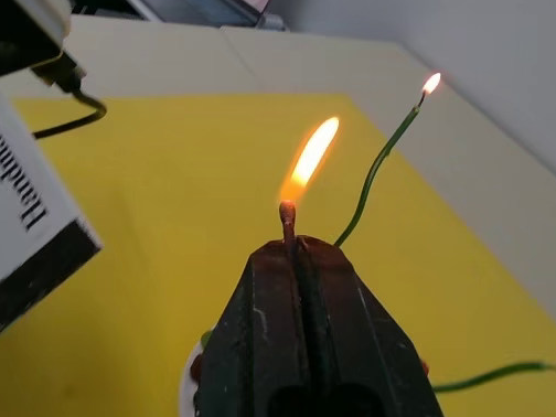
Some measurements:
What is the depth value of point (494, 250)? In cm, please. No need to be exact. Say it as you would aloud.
forty-three centimetres
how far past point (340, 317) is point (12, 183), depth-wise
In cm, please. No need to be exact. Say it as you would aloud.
five centimetres
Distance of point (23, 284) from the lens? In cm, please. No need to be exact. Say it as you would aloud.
eleven centimetres
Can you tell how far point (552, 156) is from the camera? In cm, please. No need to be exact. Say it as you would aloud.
sixty-one centimetres
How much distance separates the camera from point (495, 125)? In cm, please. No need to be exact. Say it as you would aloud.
sixty-eight centimetres
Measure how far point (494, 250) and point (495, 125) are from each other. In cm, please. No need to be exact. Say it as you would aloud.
thirty-two centimetres
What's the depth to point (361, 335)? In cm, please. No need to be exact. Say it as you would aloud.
seven centimetres
